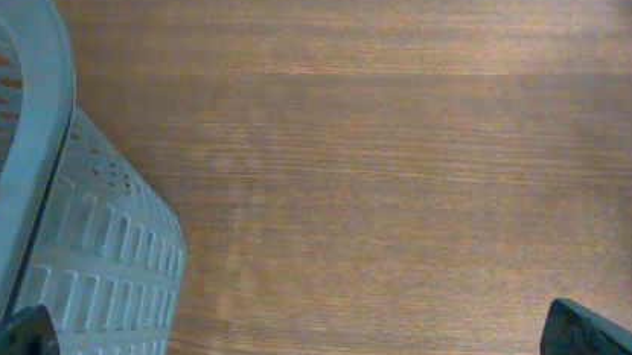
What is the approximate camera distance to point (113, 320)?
0.954ft

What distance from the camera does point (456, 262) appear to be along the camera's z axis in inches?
16.35

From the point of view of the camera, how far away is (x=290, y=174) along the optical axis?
0.457 metres

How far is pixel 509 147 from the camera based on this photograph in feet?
1.441

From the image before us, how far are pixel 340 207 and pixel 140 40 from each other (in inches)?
11.27

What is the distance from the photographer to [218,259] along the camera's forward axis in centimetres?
44.1

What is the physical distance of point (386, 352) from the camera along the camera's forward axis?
40.1cm

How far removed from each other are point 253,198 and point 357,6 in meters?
0.224

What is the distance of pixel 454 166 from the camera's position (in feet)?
1.445

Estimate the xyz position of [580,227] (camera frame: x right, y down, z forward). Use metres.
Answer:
(0.218, 0.041, 0.412)

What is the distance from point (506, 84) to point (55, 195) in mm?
392

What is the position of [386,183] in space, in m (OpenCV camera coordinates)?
(0.062, 0.005, 0.443)

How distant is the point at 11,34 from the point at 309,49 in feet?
1.094

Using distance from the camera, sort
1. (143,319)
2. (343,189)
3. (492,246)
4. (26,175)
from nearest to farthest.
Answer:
(26,175) < (143,319) < (492,246) < (343,189)

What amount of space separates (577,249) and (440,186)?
0.389ft

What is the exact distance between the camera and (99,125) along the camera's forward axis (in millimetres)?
498

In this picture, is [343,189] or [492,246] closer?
[492,246]

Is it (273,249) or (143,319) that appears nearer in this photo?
(143,319)

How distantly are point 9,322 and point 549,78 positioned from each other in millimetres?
471

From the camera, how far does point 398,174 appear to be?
1.459ft

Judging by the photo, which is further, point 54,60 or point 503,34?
point 503,34

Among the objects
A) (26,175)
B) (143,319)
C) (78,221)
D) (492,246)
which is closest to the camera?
(26,175)

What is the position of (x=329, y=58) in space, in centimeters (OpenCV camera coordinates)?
(1.3, -11.8, 48.8)
